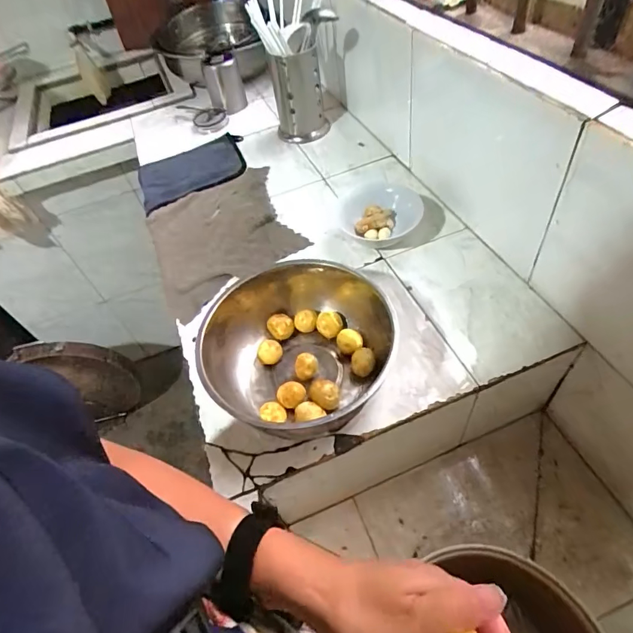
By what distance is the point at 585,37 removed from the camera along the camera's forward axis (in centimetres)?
45.5

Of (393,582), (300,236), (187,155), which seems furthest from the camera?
(187,155)

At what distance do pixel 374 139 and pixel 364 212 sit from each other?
27.1 cm

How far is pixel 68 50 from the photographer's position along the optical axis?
3.587ft

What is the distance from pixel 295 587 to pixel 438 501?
1.331ft

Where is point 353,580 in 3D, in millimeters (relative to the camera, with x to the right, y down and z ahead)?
(23, 167, 267)

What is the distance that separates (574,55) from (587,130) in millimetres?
131

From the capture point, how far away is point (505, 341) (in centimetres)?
53.7

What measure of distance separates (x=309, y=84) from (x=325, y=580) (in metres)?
0.854

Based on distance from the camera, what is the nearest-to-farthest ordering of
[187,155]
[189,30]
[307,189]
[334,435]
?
[334,435], [307,189], [187,155], [189,30]

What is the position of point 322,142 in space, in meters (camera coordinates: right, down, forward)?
(0.013, -0.369, 0.894)

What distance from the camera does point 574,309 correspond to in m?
0.529

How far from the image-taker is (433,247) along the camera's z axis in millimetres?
664

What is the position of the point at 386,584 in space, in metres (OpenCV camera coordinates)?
(0.043, 0.166, 0.261)

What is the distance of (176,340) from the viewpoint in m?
1.479

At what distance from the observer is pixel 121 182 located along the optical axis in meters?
1.025

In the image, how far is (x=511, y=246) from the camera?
2.852 feet

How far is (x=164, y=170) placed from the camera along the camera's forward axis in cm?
84.1

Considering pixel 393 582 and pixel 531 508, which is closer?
pixel 393 582

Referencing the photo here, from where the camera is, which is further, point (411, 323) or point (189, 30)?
point (189, 30)

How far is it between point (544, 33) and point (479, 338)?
0.388 metres

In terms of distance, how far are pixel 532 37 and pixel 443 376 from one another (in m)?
0.437

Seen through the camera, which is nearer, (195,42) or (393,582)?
(393,582)
